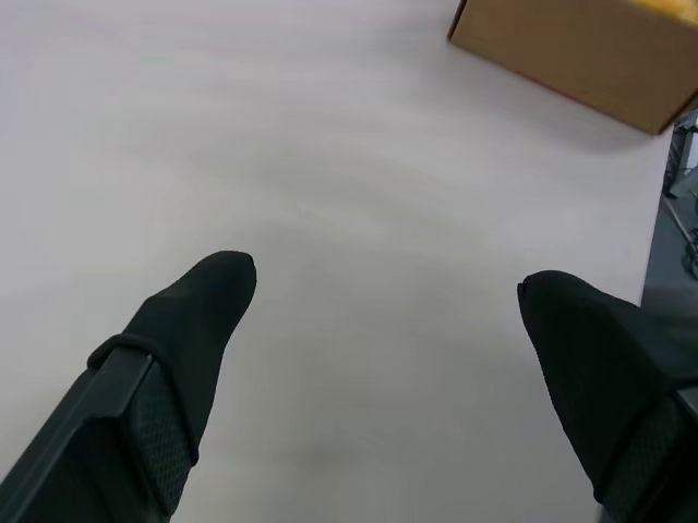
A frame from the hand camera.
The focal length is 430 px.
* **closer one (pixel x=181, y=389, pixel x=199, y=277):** pixel x=181, y=389
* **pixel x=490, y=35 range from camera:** 0.251 meters
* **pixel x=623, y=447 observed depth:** 0.065 meters
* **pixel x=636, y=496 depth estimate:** 0.063 meters
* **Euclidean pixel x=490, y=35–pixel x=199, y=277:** 0.243 meters
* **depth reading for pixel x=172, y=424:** 0.065 meters
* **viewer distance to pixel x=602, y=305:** 0.075 meters
